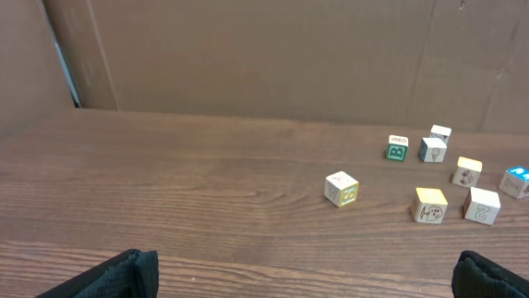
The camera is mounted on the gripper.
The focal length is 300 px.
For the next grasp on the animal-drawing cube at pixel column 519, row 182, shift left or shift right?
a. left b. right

b

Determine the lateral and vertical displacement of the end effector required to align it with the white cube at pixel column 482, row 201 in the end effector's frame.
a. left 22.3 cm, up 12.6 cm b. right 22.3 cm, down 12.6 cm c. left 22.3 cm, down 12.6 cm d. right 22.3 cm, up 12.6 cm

b

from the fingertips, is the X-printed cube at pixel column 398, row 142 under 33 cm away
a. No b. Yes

a

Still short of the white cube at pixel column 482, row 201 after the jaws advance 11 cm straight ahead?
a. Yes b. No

a

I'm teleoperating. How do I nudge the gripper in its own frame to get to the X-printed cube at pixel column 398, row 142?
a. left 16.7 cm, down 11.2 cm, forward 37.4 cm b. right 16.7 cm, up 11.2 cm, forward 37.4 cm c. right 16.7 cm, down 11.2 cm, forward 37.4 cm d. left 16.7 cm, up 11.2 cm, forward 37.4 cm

c

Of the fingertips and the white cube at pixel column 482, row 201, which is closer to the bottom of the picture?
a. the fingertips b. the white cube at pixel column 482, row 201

a

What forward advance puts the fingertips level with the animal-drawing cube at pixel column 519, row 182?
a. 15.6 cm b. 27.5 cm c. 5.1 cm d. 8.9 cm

b

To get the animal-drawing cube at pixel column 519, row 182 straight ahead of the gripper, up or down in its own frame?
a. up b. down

b

